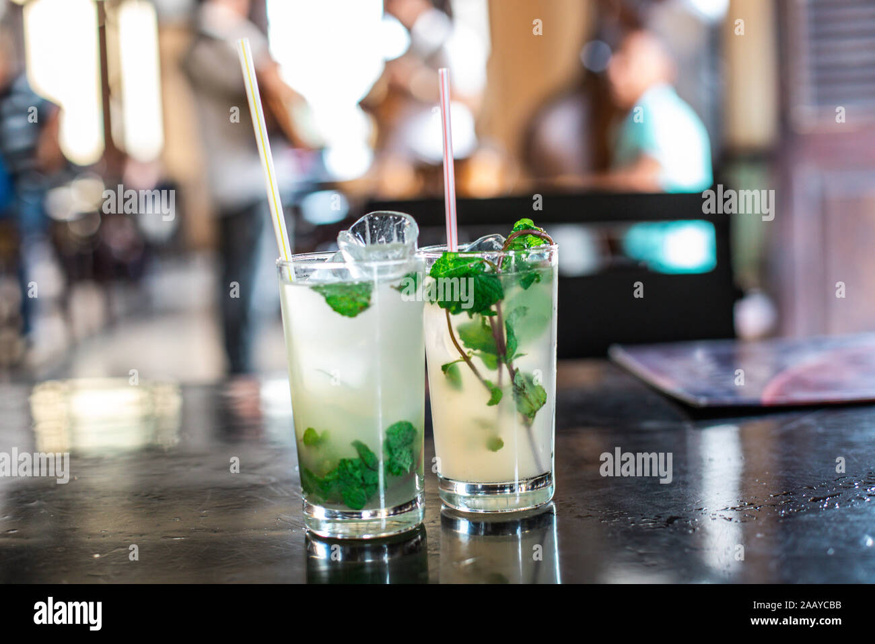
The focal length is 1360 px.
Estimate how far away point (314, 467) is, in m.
0.670
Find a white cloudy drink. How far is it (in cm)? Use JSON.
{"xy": [356, 391], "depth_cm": 66.8}
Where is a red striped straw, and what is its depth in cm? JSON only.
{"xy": [448, 164], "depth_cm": 71.7}
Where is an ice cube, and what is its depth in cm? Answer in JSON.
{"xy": [379, 242], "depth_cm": 68.1}
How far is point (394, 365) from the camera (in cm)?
67.4
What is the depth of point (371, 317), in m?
0.668
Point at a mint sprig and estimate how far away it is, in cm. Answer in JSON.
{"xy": [492, 323], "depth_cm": 68.7}
